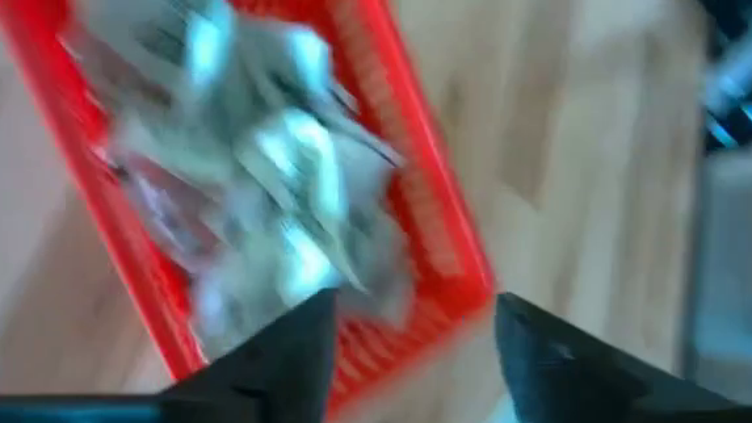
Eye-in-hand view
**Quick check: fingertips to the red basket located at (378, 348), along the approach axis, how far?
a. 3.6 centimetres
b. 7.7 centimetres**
a

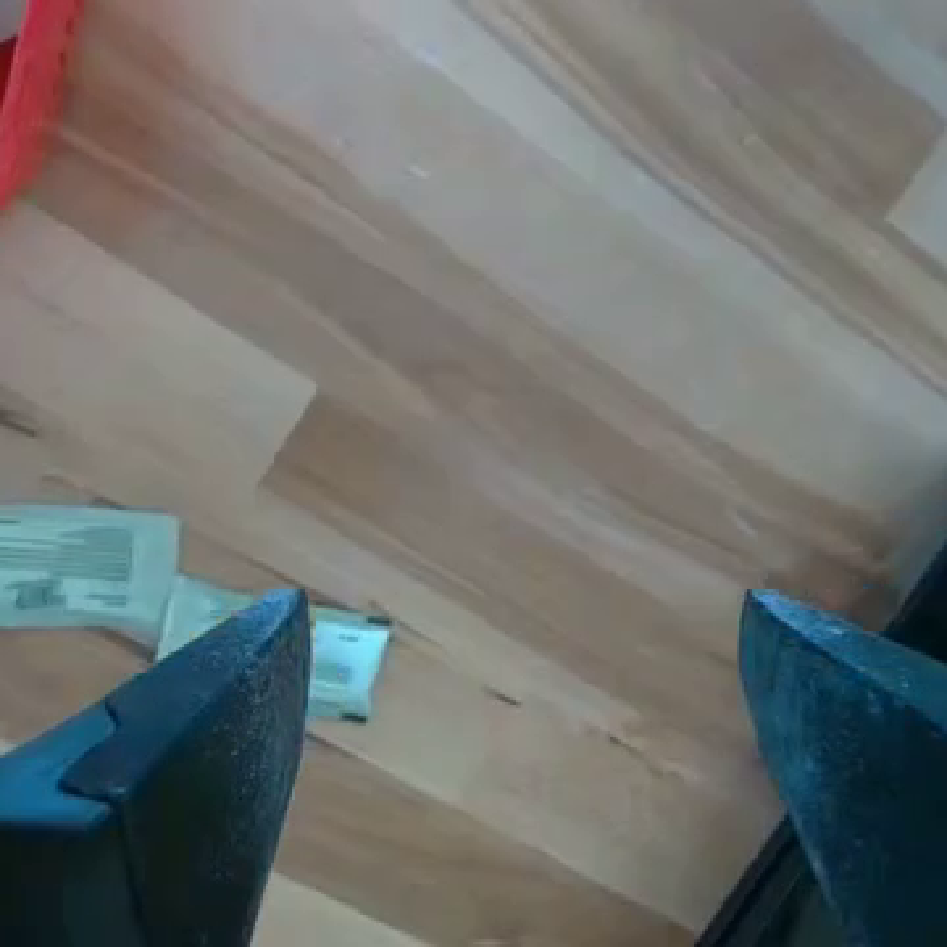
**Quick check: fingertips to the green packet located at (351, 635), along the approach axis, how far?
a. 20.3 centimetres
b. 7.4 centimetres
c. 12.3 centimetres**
c

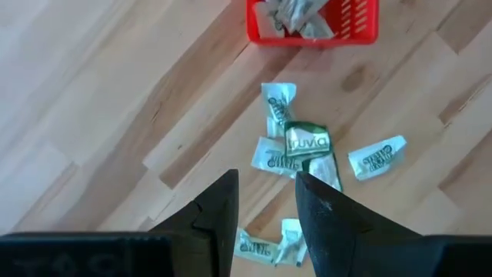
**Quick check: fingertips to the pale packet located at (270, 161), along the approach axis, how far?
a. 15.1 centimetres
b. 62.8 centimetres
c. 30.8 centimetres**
a

